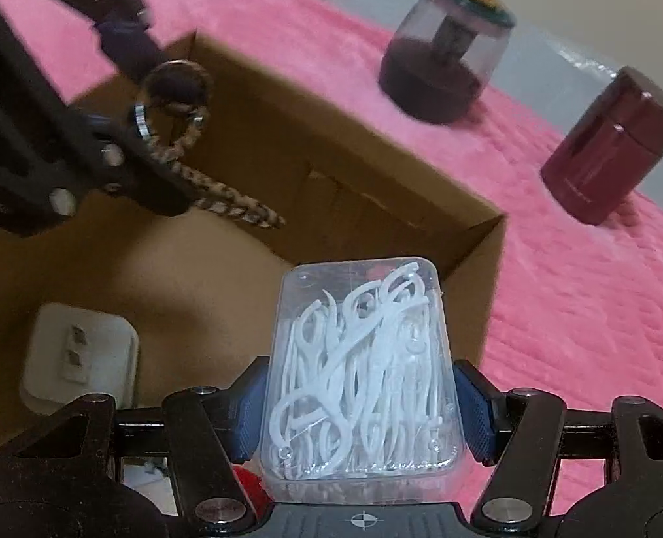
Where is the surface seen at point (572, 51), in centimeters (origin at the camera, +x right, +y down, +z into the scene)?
(61.5, -55.9, 106.2)

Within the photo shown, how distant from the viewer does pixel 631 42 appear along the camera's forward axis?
1.008 m

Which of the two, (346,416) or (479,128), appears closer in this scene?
(346,416)

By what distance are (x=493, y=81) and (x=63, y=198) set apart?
2.486ft

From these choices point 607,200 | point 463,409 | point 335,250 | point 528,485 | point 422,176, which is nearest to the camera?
point 528,485

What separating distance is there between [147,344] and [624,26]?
1.309 m

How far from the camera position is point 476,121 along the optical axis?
0.586m

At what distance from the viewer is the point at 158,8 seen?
48.4 centimetres

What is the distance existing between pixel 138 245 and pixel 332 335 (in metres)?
0.212

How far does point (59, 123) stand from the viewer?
0.109 m

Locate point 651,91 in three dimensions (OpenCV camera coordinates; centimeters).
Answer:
(37.5, -20.9, 46.0)

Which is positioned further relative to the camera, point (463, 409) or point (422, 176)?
point (422, 176)

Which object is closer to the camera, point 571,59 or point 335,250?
point 335,250

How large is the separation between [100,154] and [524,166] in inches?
21.24

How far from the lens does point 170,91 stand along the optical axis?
174 mm

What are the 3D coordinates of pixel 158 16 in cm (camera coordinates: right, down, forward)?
(-20.0, -28.2, 47.6)

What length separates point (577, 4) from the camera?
1.011 metres

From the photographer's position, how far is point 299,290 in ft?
0.527

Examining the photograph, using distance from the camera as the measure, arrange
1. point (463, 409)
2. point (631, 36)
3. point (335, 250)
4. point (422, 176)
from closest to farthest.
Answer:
point (463, 409), point (422, 176), point (335, 250), point (631, 36)

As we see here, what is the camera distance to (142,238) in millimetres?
313

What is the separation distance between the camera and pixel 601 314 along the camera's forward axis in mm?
448

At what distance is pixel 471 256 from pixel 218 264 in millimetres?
165

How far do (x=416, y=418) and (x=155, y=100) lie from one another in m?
0.148
